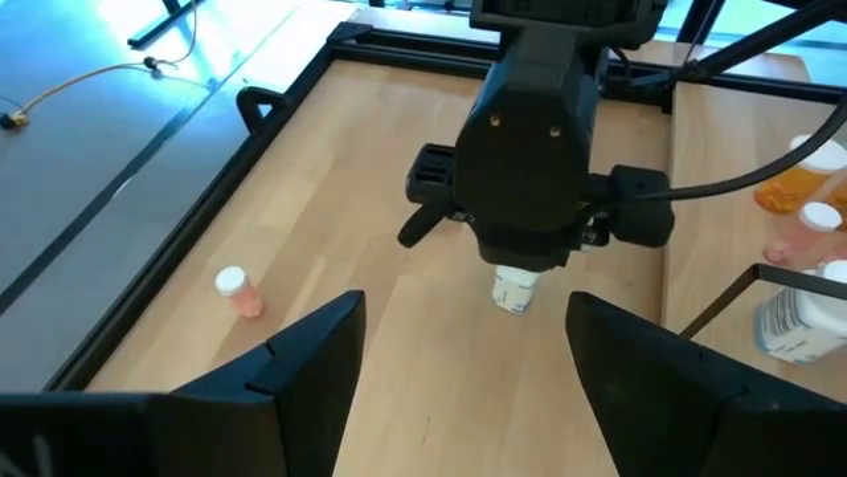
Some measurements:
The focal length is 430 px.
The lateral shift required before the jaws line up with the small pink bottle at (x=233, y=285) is 19 centimeters left.
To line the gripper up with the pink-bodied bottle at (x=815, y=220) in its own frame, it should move 31 centimeters right and 5 centimeters down.
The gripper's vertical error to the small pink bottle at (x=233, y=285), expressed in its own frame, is 11 centimeters down.
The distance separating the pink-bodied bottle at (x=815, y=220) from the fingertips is 39 centimeters.
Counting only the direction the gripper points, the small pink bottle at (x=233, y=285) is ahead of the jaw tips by 25 centimeters.
